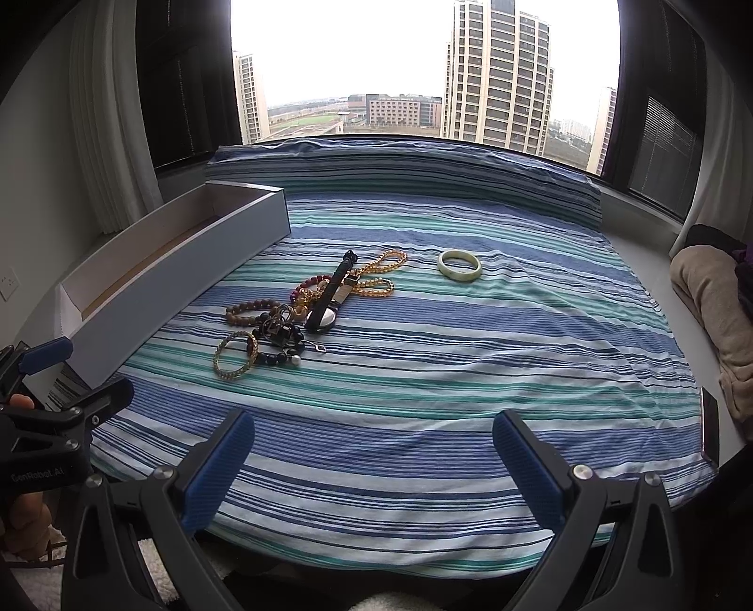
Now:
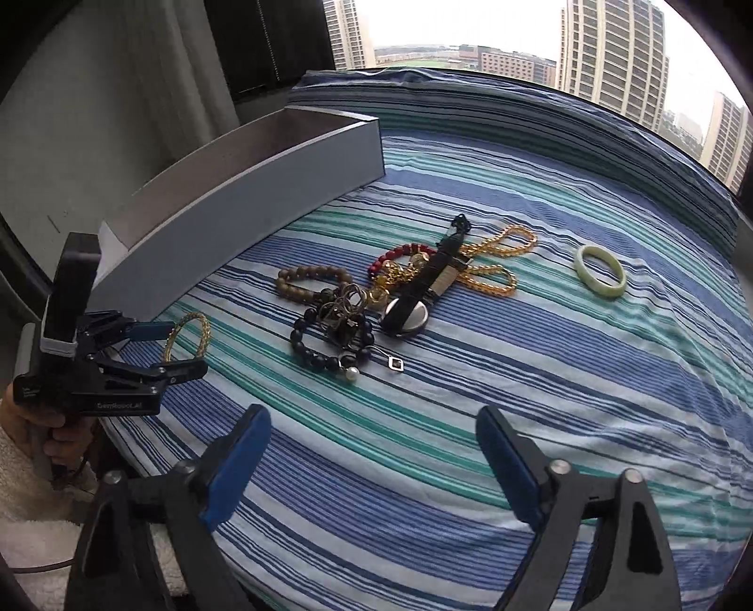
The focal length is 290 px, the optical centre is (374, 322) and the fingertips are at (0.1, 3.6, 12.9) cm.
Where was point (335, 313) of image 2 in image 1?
[274, 324]
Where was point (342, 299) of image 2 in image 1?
[277, 314]
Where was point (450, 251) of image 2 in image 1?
[344, 275]
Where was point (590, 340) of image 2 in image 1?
[456, 309]
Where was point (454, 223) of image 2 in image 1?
[345, 257]
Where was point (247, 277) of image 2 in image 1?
[201, 317]
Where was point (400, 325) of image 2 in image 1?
[317, 325]
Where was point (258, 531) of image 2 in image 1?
[249, 484]
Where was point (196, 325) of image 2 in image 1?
[168, 356]
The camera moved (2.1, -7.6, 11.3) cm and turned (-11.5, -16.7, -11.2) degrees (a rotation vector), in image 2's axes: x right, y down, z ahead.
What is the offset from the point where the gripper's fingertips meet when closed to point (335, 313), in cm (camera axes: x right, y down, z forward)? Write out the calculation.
Match in image 1: (274, 324)
Lens distortion: small
With the camera's turn undone = (274, 324) rotated by (11.5, 16.7, 11.2) degrees = (368, 256)
Shift in y = 256 - 313 = -57 px
Pixels from centre = 256 - 322 = -66 px
Depth = (focal length * move down - pixels from centre * move ahead) / shift = (290 * (-7.6) - (-66) * 11.3) / (-57) = (-2204 - (-745.8)) / (-57) = -1458.2 / (-57) = 25.6 cm
Right of the camera = (x - centre x) * depth / focal length = (335 - 374) * 25.6 / 290 = -3.4 cm
Down from the camera = (y - centre y) * depth / focal length = (313 - 322) * 25.6 / 290 = -0.8 cm
From the fingertips = (right, down, depth) - fingertips = (-3.4, -0.8, 25.6) - (0.1, 3.6, 12.9) = (-3.5, -4.4, 12.7) cm
Between the fingers? no
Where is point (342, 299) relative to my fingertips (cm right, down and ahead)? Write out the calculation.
Match in image 1: (277, 314)
Lens distortion: small
With the camera's turn undone = (277, 314) rotated by (11.5, 16.7, 11.2) degrees = (372, 246)
Shift in y = 246 - 299 = -53 px
Pixels from centre = 246 - 322 = -76 px
Depth = (focal length * move down - pixels from centre * move ahead) / shift = (290 * (-7.6) - (-76) * 11.3) / (-53) = (-2204 - (-858.8)) / (-53) = -1345.2 / (-53) = 25.4 cm
Right of the camera = (x - centre x) * depth / focal length = (342 - 374) * 25.4 / 290 = -2.8 cm
Down from the camera = (y - centre y) * depth / focal length = (299 - 322) * 25.4 / 290 = -2.0 cm
From the fingertips = (right, down, depth) - fingertips = (-2.8, -2.0, 25.4) - (0.1, 3.6, 12.9) = (-2.9, -5.6, 12.5) cm
Between the fingers? no
